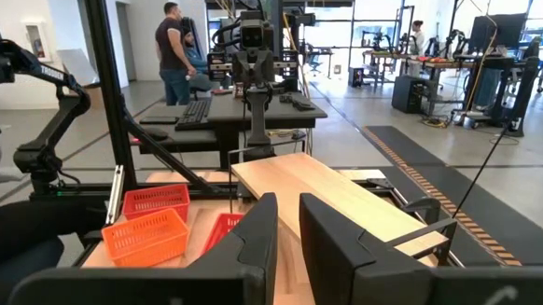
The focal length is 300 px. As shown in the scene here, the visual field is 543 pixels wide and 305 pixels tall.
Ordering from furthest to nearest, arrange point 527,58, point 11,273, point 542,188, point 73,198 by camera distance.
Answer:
point 527,58, point 542,188, point 73,198, point 11,273

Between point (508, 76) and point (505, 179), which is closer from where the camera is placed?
point (505, 179)

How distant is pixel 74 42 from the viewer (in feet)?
14.497

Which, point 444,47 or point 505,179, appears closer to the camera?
point 505,179

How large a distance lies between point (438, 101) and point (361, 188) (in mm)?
4770

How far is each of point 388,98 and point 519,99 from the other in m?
2.076

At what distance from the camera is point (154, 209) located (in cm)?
71.7

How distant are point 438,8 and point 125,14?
5418mm

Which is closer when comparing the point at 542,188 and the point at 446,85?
the point at 542,188

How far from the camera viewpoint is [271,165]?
0.684 m

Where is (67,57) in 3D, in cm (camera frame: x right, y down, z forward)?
(-240.7, -112.3, 347.6)

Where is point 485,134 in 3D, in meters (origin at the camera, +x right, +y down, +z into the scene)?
(2.831, -0.234, 4.025)

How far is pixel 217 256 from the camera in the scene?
0.061 metres

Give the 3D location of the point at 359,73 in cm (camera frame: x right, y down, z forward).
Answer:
(159.4, -143.5, 549.8)

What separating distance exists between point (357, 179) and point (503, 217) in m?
2.067

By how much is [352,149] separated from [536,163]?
74.32 inches

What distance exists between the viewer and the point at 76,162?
3.047m

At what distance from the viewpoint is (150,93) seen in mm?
5006

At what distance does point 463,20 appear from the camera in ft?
15.621

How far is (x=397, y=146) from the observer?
3598 mm

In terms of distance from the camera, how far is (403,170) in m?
2.990

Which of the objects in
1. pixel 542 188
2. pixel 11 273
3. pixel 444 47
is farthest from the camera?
pixel 444 47

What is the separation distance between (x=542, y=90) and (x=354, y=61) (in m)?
3.509
